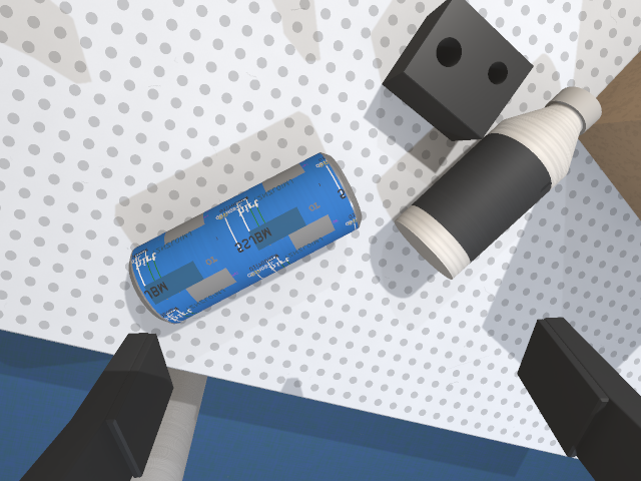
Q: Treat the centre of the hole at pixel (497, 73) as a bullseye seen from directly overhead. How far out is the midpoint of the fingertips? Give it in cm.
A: 15.7 cm
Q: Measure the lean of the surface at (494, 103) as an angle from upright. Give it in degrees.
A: 90 deg
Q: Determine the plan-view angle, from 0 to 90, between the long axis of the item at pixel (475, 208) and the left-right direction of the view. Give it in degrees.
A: 43 deg
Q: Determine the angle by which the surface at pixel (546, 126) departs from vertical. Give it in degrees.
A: 46 deg
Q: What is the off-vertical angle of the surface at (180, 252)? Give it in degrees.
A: 56 deg
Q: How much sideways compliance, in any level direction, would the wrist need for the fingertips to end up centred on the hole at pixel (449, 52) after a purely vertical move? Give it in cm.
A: 14.3 cm
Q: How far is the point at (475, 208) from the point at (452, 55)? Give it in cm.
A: 9.4 cm
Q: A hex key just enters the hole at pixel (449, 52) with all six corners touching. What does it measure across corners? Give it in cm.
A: 1.6 cm
